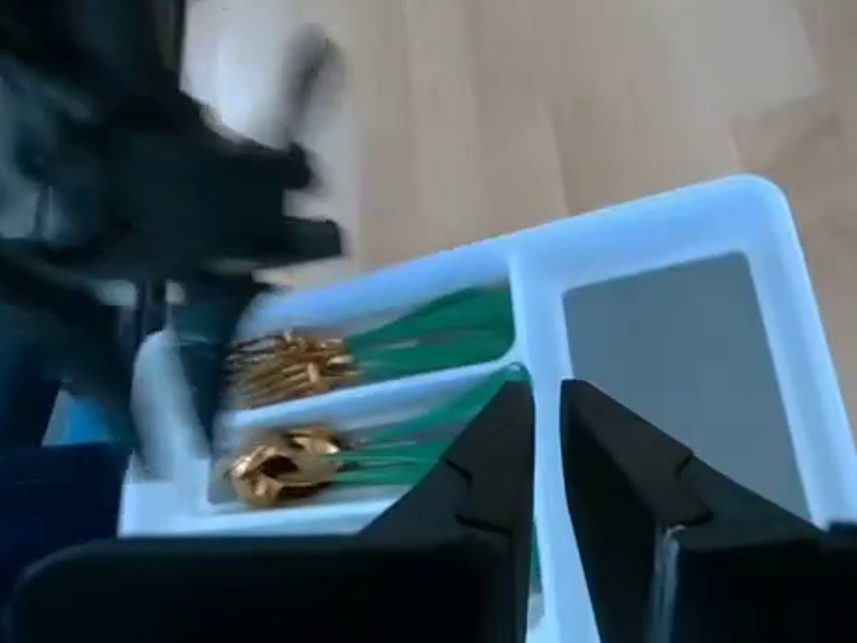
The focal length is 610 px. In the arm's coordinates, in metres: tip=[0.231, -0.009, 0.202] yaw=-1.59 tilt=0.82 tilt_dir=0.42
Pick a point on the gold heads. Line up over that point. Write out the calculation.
Gold heads: pixel (291, 366)
Going straight down, the gripper lands at: (693, 496)
Error right in the picture ≈ -0.224 m
Error up in the picture ≈ 0.082 m
Picture right, in the arm's axes = (cos(yaw), sin(yaw)) = (cos(-1.59), sin(-1.59)) = (-0.019, -1.000)
Picture up, in the arm's axes = (-sin(yaw), cos(yaw)) = (1.000, -0.019)
Move = error right × picture right + error up × picture up = -0.224 × (-0.019, -1.000) + 0.082 × (1.000, -0.019) = (0.086, 0.222) m
New position = tip + move = (0.231, -0.009) + (0.086, 0.222) = (0.317, 0.213) m
Length of the move = √(0.086² + 0.222²) = 0.238 m
Lined up before the move (within 0.02 m)? 0.238 ≥ 0.02, so no
